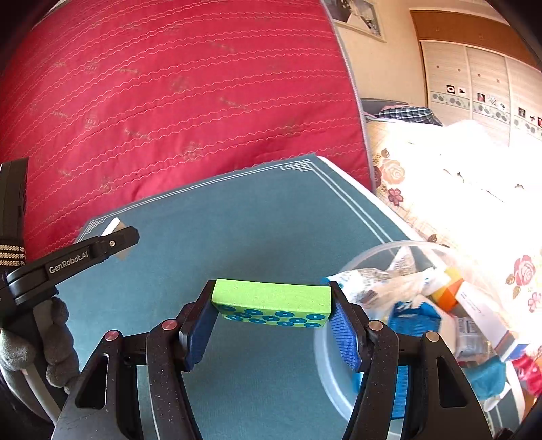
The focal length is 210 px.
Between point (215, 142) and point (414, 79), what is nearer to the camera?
point (215, 142)

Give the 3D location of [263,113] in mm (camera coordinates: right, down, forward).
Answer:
(-22, -363, 578)

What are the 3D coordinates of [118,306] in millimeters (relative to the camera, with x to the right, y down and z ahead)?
(-237, 118, 247)

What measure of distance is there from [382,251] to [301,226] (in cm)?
14.5

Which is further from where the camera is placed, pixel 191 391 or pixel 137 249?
pixel 137 249

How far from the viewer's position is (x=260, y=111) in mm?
574

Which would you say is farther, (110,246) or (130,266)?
(130,266)

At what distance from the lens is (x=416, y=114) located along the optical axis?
80.3 centimetres

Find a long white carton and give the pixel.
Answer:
(488, 322)

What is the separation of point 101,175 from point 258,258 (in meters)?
0.603

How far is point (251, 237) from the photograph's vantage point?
334 millimetres

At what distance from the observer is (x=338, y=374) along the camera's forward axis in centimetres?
12.8

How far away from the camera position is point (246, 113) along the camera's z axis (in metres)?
0.567

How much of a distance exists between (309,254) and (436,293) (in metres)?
0.178

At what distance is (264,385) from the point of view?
15.6 centimetres

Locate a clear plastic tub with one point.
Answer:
[342, 369]

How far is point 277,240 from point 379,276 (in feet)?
0.591

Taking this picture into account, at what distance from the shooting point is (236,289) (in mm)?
101

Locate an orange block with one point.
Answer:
[447,288]

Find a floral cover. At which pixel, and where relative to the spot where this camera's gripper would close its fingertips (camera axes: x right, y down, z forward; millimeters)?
[440,190], offset (721, -209, 531)

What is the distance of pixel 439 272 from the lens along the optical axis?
16.6cm
